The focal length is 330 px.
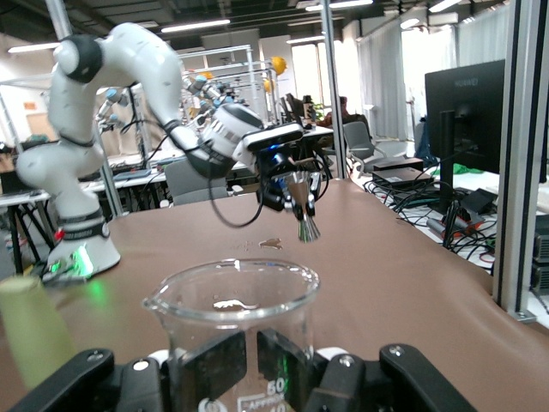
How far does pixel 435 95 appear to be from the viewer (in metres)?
1.188

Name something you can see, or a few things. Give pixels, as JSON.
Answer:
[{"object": "clear cup", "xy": [232, 322]}]

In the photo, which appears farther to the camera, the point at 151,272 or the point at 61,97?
the point at 151,272

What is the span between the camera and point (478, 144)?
1024 mm

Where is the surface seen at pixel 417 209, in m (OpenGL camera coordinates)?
(0.499, -0.006, -1.173)

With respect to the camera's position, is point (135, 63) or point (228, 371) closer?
point (228, 371)

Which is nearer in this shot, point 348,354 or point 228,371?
point 228,371

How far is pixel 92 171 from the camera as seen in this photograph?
95.3cm

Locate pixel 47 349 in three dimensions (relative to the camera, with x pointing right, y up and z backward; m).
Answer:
(-0.324, -0.201, -0.465)

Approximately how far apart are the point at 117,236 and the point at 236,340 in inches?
56.00

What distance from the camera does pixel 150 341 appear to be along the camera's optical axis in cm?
67.1

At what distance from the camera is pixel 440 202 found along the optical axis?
111.1cm

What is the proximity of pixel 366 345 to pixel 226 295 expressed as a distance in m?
0.510

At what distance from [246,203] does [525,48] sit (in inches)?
47.32

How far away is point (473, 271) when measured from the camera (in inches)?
28.88

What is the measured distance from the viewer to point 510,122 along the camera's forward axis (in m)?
0.501

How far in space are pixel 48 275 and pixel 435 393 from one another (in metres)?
1.147

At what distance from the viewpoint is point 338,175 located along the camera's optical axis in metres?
1.706
